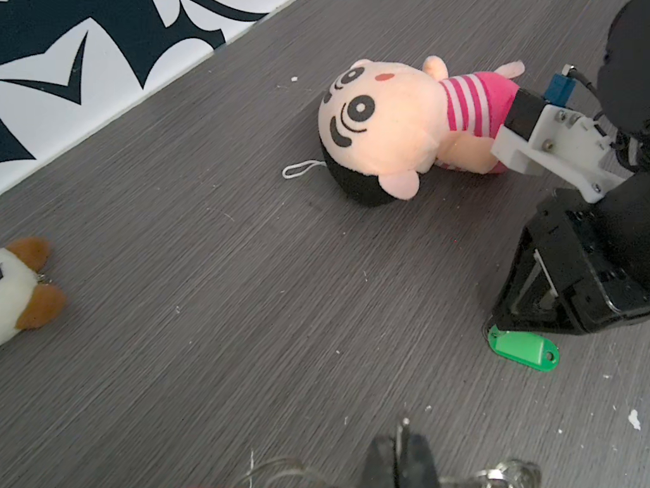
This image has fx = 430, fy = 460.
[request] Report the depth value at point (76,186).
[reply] It's about 42.8 cm away.
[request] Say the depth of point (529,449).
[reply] The camera is 25.3 cm from point (529,449).
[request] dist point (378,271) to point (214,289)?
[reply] approx 12.7 cm
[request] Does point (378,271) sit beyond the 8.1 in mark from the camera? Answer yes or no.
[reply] yes
